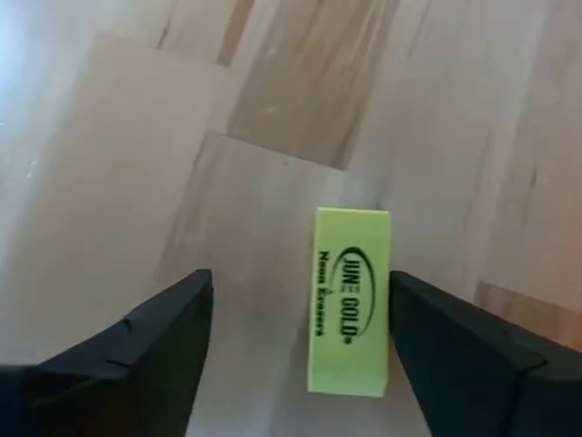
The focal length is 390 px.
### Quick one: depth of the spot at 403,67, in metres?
0.118 metres

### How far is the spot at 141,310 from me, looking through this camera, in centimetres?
7.7 centimetres

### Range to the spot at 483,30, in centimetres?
11.9 centimetres

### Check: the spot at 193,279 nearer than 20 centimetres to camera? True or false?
true

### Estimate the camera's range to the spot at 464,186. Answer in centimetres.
11.2 centimetres

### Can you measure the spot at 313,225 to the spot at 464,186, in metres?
0.044 metres

